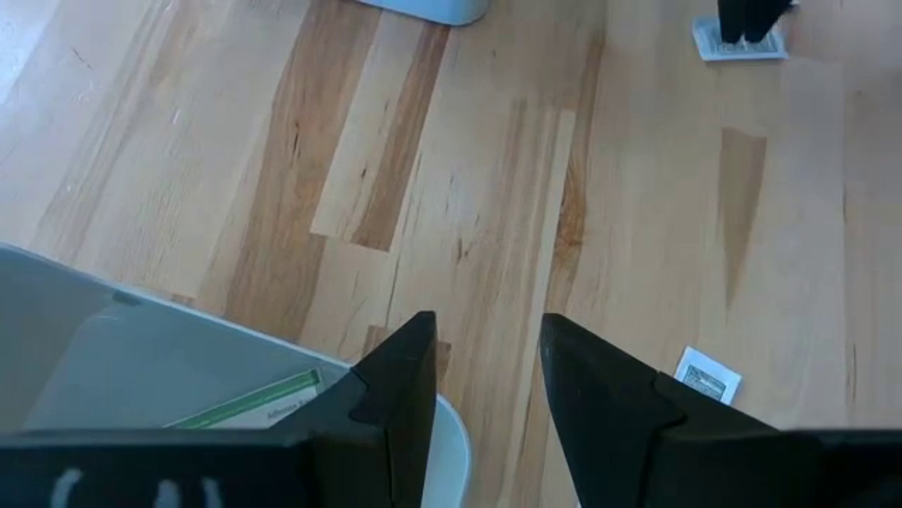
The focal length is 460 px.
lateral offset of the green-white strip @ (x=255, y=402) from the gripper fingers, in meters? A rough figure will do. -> 0.10 m left
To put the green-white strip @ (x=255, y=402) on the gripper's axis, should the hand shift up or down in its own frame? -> down
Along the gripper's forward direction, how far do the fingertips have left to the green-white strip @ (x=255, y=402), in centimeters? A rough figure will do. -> 8 cm
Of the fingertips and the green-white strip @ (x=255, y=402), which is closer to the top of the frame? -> the fingertips
